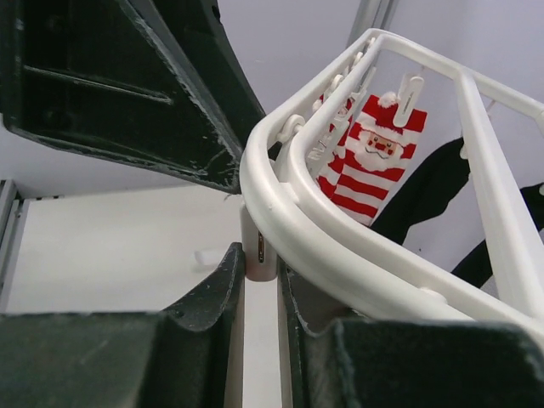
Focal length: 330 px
The dangling white clip at (260, 249) has a depth from the camera of 12.4 cm.
As the crow flies, the point at (195, 144) to the dangling white clip at (260, 249) is 4.4 cm.
The point at (48, 211) lies at roughly 62.3 cm from the camera.
Out of the point at (104, 290) and the point at (229, 174), closest to the camera is the point at (229, 174).
The estimated depth of the point at (195, 144) from the camera is 11.4 cm.
